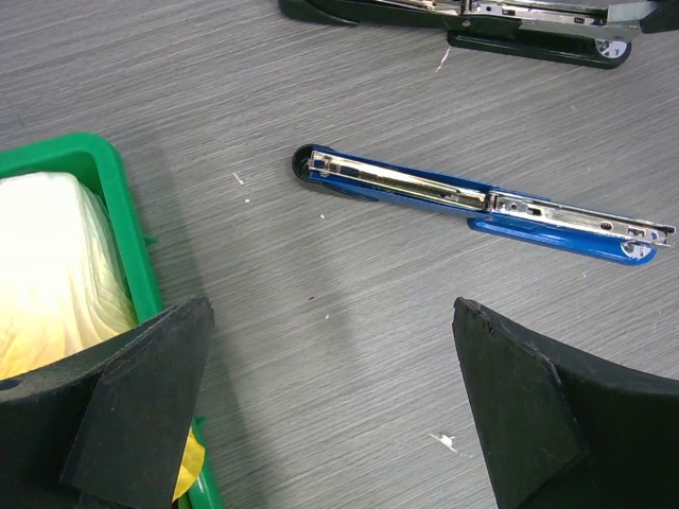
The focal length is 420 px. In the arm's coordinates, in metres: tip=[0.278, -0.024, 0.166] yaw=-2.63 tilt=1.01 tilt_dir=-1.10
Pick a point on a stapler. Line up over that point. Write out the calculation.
Stapler: at (534, 29)
Spot straight below the gripper: (316, 309)
Offset right in the image ≈ 0.163 m
Offset up in the image ≈ 0.213 m
Image right, in the arm's axes = (cos(yaw), sin(yaw)) = (cos(-2.63), sin(-2.63)) = (-0.872, -0.490)
Image up, in the arm's axes = (-sin(yaw), cos(yaw)) = (0.490, -0.872)
Move = offset right · image right + offset up · image up = 0.163 · (-0.872, -0.490) + 0.213 · (0.490, -0.872) = (-0.038, -0.266) m
New position = tip + move = (0.278, -0.024) + (-0.038, -0.266) = (0.240, -0.290) m
Distance to move = √((-0.038)² + (-0.266)²) = 0.269 m
Lined up before the move (within 0.02 m)? 0.269 ≥ 0.02, so no
